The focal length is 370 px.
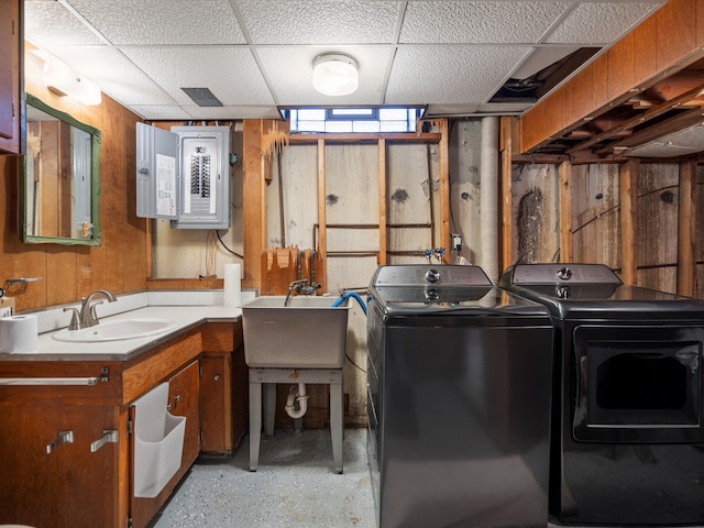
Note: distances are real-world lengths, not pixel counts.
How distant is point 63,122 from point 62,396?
1436 mm

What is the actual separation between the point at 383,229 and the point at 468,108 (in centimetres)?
101

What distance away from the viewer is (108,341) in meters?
1.61

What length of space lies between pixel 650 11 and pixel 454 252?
63.9 inches

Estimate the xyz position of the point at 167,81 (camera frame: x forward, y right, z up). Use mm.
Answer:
(2195, -1084, 1071)

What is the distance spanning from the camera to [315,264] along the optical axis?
2.75m

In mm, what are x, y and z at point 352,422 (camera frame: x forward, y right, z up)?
(2734, 4, -1165)

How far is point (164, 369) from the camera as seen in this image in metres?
1.78

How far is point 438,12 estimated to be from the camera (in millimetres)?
1589

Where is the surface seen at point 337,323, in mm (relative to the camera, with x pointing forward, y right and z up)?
(2141, -85, -344)

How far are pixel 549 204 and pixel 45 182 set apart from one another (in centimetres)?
312

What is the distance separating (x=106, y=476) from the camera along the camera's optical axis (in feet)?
4.79

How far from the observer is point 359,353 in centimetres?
278

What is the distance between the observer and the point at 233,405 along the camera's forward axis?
7.61ft

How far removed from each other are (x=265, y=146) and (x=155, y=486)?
2.16 m

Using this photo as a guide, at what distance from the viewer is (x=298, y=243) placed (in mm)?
2854

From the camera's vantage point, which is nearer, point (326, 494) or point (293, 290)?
point (326, 494)

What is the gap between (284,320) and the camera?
2.13 m

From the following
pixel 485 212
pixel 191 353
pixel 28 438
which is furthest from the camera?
pixel 485 212

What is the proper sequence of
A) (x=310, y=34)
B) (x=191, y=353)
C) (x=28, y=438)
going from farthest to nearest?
(x=191, y=353)
(x=310, y=34)
(x=28, y=438)

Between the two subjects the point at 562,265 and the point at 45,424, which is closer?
the point at 45,424

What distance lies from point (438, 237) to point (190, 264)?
190 cm

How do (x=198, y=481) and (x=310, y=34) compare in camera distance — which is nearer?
(x=310, y=34)
